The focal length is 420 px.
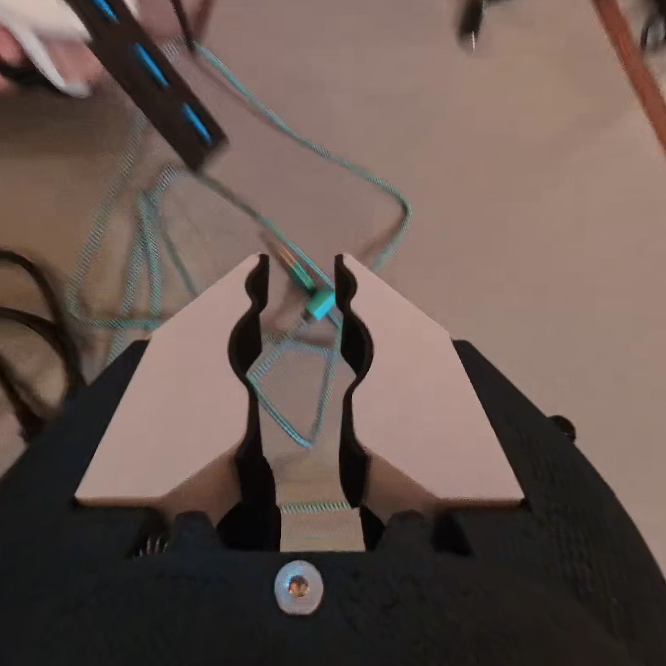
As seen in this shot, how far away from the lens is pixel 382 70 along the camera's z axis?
0.280 meters

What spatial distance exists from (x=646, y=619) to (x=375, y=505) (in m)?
0.036

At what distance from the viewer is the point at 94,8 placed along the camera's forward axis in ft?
0.338

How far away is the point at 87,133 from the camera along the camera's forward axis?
0.241 meters

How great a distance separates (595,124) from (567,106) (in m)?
0.023

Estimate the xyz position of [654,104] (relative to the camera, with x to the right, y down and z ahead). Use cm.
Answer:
(23.3, -17.0, 31.2)

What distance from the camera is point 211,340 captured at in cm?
9.4

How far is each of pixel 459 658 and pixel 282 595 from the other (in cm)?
2.0

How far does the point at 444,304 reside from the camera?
0.875ft

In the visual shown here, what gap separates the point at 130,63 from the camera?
11.0cm

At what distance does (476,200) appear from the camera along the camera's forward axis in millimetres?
279

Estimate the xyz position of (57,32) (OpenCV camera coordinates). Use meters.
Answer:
(-0.080, -0.087, 0.108)

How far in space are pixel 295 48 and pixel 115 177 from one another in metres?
0.151

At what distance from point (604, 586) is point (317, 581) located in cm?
3.7

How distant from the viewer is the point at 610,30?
315 millimetres

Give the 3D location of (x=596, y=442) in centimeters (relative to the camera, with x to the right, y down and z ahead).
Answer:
(15.6, 6.3, 27.2)

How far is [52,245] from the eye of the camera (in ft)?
0.755
